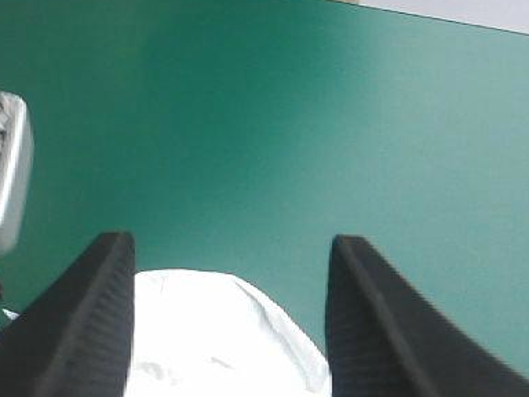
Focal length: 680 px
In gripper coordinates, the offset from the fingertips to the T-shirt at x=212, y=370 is 9 millimetres to the left, 254 millimetres down and 260 millimetres forward.
